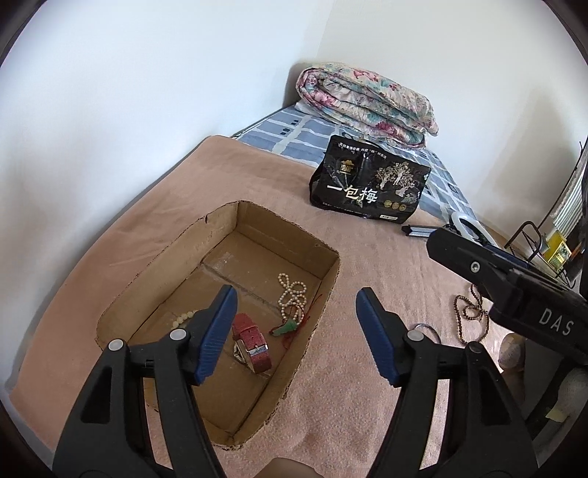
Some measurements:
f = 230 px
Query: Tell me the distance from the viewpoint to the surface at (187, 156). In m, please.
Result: 0.47
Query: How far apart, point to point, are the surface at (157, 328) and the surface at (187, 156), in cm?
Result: 40
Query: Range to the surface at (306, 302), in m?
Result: 0.28
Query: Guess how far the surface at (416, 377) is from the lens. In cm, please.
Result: 5
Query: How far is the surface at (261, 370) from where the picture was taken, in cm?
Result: 18
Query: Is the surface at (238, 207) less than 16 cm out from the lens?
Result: no
